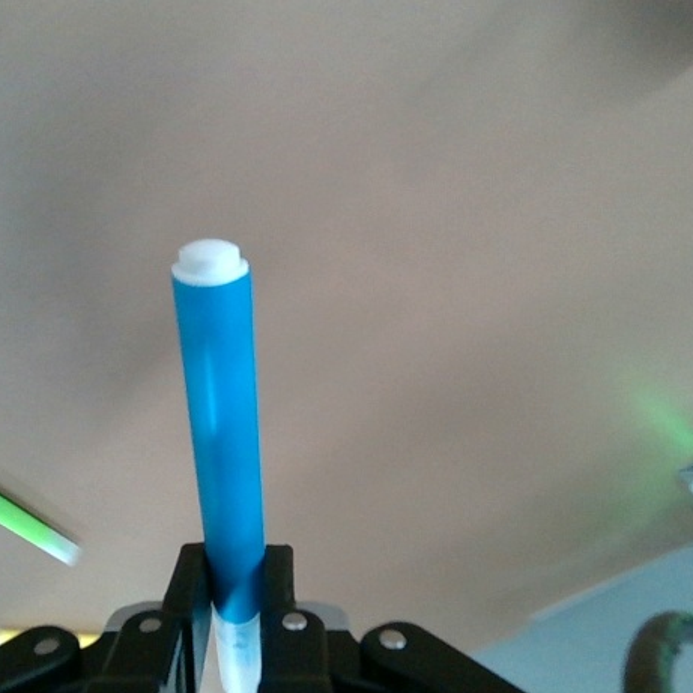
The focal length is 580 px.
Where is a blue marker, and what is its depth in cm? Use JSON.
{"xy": [212, 274], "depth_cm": 10.2}
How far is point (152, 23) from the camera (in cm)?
22.9
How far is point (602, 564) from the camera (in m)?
0.673
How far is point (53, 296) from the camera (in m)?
0.306
